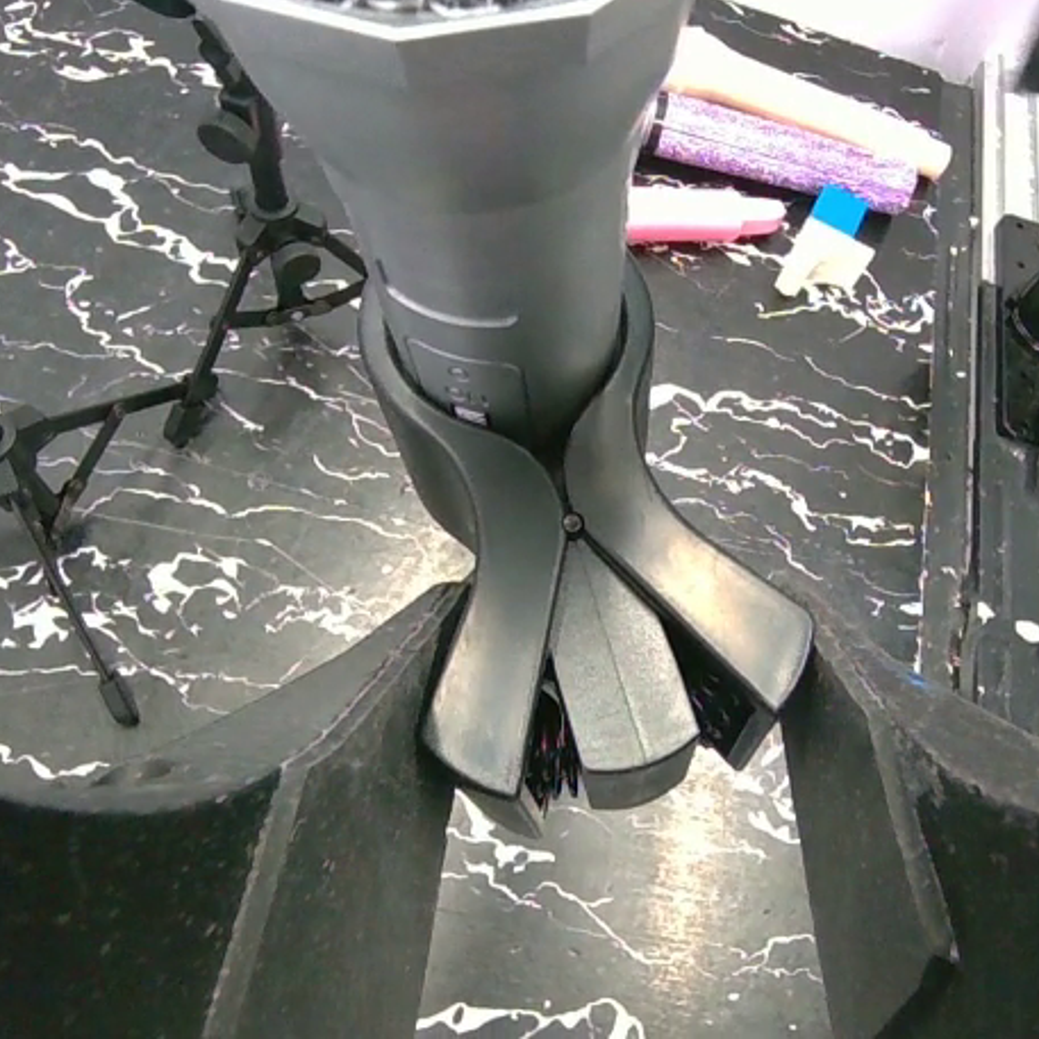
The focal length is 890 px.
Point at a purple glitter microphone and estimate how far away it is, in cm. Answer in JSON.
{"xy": [692, 130], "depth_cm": 58.8}
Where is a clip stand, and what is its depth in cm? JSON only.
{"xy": [283, 233], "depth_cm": 41.6}
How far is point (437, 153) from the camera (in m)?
0.08
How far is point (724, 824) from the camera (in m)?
0.43
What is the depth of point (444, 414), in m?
0.13
